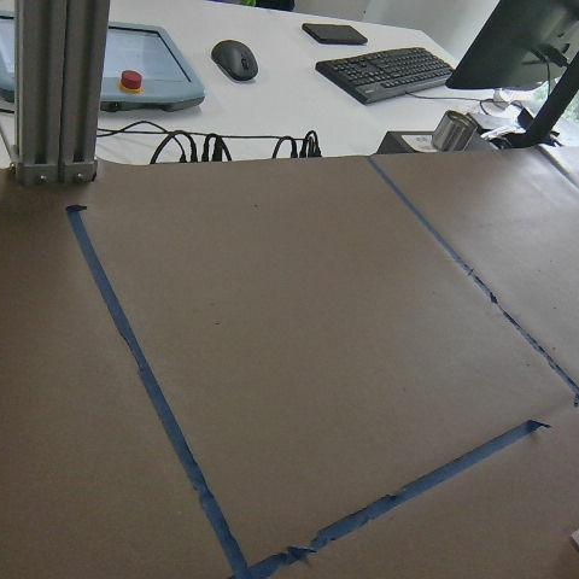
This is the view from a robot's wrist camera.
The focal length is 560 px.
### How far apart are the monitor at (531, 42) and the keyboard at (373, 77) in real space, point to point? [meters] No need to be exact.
0.32 m.

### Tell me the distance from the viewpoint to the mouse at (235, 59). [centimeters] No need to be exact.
100 cm.

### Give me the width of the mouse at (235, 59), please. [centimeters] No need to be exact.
9 cm.

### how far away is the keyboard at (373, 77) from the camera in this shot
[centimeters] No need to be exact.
118 cm.

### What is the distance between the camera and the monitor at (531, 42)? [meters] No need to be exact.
0.99 m.

